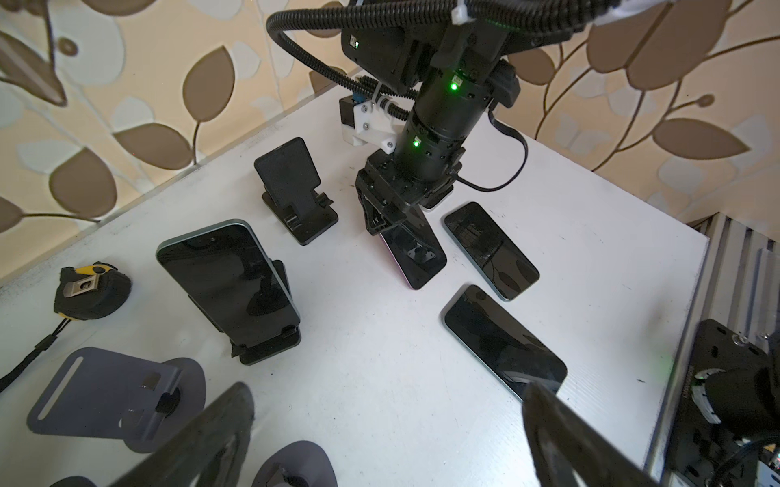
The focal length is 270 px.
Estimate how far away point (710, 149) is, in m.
0.426
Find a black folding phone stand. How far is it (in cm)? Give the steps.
Pixel: (285, 168)
Edge pixels: (274, 149), (315, 238)
Size in the image = √((315 − 274)² + (238 − 149)²) = 98 px
Actual size ≈ 12.6 cm
Distance from the camera = focal length × actual size / size in the image = 270 × 12.6 / 98 = 34.7 cm
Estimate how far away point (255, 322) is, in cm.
29.1
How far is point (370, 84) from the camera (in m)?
0.288
